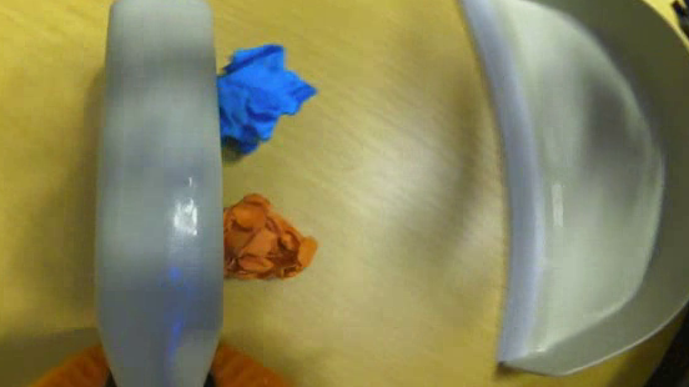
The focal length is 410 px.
Q: Estimate the distance between the camera and point <220, 370>. Give it in inches. Reply in plain English.
A: In camera coordinates, point <220, 370> has a depth of 4.5 inches.
Q: Length of the straight line joining point <99, 53> and point <220, 370> in inches? Reply in plain English.
A: distance from point <99, 53> to point <220, 370> is roughly 6.1 inches
Q: Compute the depth of point <55, 382> in camera coordinates. Give it in inches. Reply in plain English.
A: Measured from the camera, point <55, 382> is 3.3 inches away.
Q: Checking: how far is point <333, 190> from point <55, 382> in inches? Reply in plain English.
A: The distance of point <333, 190> from point <55, 382> is about 5.1 inches.
Q: Point <216, 31> — depth in inches? Reply in plain English.
A: From the lens, point <216, 31> is about 6.2 inches away.
Q: Is point <291, 357> nearer than 10 inches to the camera or not?
A: Yes
